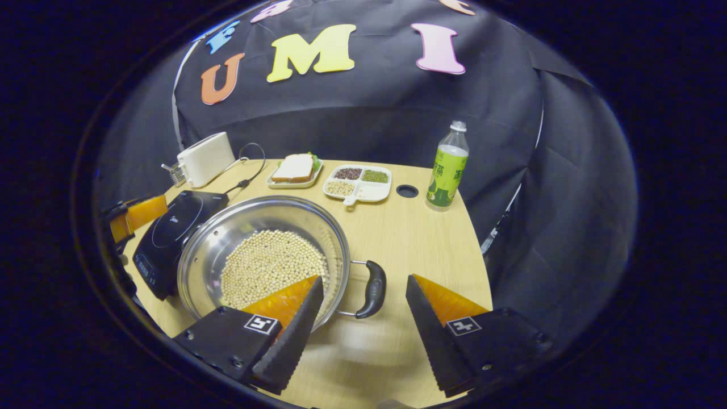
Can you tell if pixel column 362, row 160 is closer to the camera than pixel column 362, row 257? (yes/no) no
